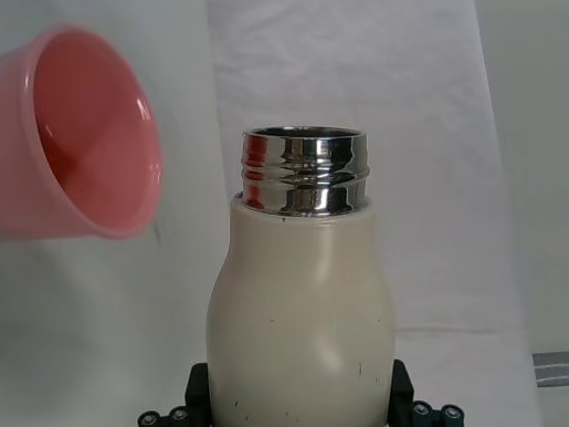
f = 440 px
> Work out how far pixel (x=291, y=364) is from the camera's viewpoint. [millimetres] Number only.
128
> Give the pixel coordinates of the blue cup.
Not visible
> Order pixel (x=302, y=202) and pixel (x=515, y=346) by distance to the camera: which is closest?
pixel (x=302, y=202)
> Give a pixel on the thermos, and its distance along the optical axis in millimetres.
(x=303, y=327), 127 mm
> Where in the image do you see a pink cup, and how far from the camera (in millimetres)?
(x=55, y=138), 173 mm
